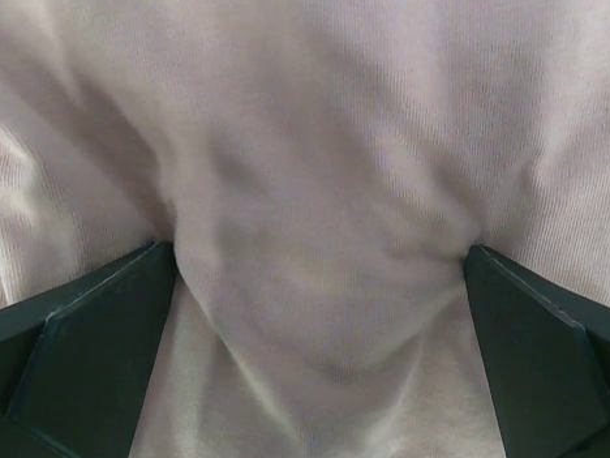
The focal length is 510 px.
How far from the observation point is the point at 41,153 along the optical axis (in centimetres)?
12.6

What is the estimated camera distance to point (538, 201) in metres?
0.125

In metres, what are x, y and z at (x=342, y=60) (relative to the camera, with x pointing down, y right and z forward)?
(-0.041, 0.009, 0.122)

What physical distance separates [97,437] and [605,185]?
128 millimetres

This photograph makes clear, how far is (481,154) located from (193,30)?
3.07 inches

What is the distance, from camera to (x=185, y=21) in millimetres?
124

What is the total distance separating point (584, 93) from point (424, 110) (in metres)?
0.039

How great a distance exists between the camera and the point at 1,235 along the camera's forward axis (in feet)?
0.413

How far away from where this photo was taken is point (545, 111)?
120mm

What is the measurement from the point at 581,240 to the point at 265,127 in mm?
84

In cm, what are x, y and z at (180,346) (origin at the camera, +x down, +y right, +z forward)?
(3.3, -3.5, 14.7)

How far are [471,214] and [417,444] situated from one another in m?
0.070

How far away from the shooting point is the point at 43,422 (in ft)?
0.286

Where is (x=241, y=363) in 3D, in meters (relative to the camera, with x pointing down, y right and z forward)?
(0.037, -0.017, 0.144)

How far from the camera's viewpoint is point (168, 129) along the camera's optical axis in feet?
0.425

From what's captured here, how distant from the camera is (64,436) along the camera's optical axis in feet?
0.309

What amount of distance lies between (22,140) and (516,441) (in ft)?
0.441

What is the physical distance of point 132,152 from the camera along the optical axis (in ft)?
0.438
